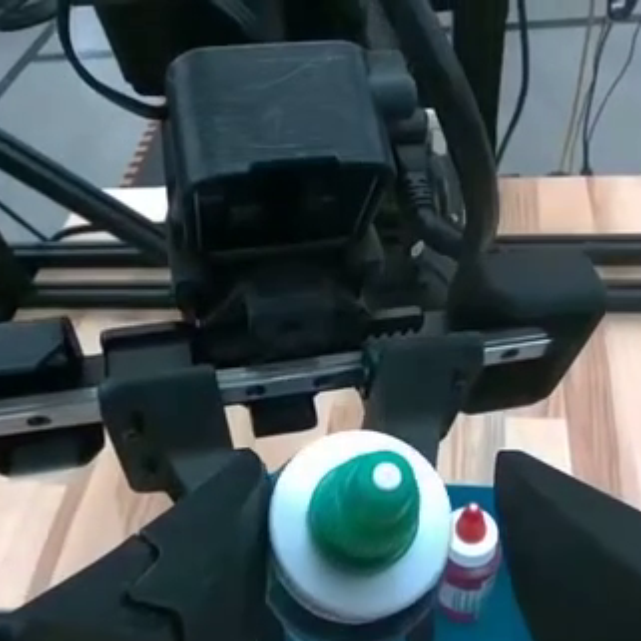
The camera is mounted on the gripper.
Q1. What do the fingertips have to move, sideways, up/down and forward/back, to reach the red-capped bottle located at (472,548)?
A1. Right: 6.4 centimeters, down: 14.3 centimeters and forward: 17.3 centimeters.

